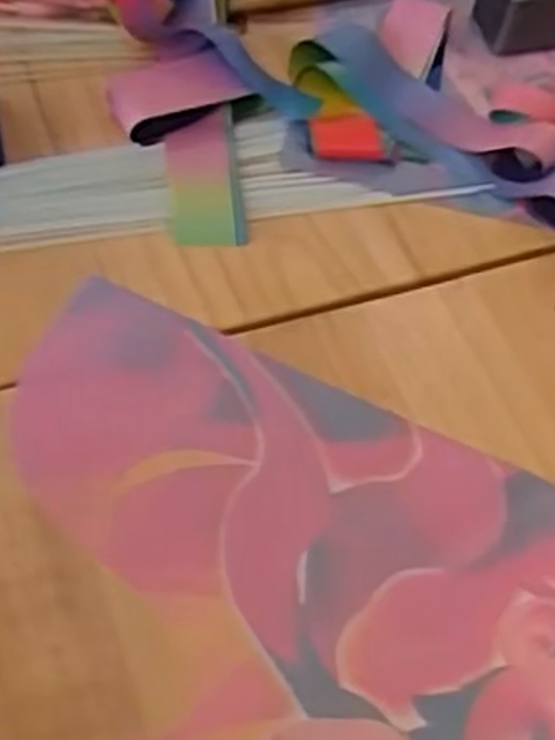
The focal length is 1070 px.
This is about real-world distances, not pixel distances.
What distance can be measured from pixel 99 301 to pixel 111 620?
192mm

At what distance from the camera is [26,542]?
1.749 feet

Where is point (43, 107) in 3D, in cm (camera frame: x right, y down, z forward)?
(-15.4, -17.0, 70.7)

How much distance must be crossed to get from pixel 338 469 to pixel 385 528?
0.043m

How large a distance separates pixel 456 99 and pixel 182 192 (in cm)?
20.6

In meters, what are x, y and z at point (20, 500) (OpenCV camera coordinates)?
(-0.135, 0.069, 0.546)

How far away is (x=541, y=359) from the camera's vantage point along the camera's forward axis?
0.636 metres

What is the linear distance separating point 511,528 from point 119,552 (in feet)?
0.678

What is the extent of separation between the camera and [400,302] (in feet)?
2.137

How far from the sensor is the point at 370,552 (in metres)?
0.547

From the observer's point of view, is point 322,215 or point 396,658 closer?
point 396,658

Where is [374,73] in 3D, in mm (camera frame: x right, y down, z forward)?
(63, -194, 729)

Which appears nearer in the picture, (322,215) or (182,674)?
(182,674)

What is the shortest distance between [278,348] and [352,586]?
6.14 inches

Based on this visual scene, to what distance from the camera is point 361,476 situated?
0.579 meters

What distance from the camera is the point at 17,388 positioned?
585 millimetres

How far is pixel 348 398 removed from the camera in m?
0.609

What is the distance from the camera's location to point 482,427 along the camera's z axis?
605 mm

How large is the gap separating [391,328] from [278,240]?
0.298 feet

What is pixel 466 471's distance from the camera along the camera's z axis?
585mm

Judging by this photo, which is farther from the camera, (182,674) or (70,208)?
(70,208)
